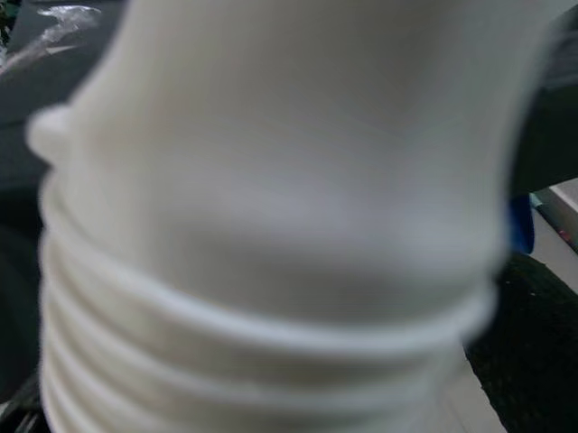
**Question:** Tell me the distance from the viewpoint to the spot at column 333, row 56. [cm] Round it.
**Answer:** 8 cm

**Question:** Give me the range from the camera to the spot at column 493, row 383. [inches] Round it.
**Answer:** 3 in

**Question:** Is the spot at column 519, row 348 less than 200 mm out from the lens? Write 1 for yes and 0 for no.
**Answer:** 1

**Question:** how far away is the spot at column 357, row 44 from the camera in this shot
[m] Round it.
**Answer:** 0.08 m

